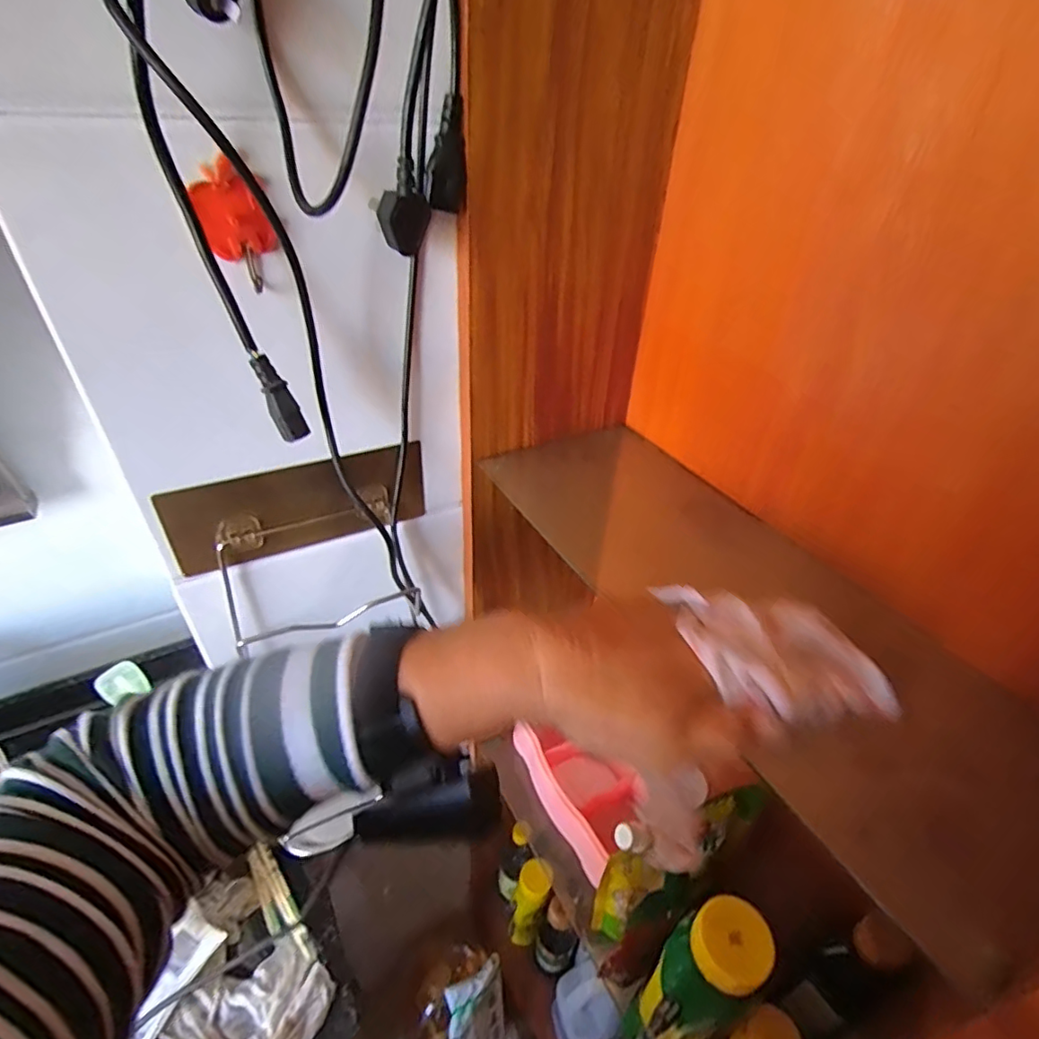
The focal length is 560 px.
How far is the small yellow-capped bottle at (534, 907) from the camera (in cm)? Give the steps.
Edges: (542, 859), (518, 946)
Physical size: about 15.2 cm
Size in pixels = sqrt((542 - 518)^2 + (946 - 859)^2) = 90 px
Depth = focal length * physical size / size in pixels = 560 * 15.2 / 90 = 94.6 cm
